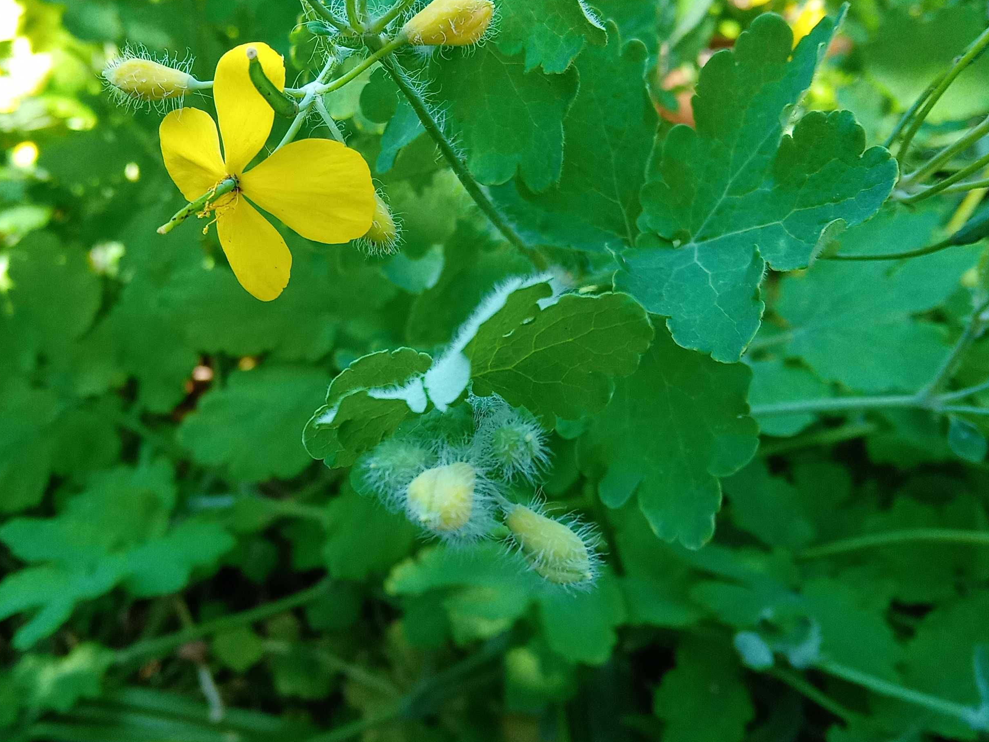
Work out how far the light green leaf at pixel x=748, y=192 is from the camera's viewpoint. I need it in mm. ~122 millimeters
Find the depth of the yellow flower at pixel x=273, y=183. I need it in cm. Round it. ~10 centimeters
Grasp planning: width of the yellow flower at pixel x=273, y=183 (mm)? ~17 millimeters
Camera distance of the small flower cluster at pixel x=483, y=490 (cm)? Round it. ~12 centimeters
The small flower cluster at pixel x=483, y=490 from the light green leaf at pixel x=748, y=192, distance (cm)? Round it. ~4 centimeters
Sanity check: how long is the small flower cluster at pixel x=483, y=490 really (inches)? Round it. ~1 inch
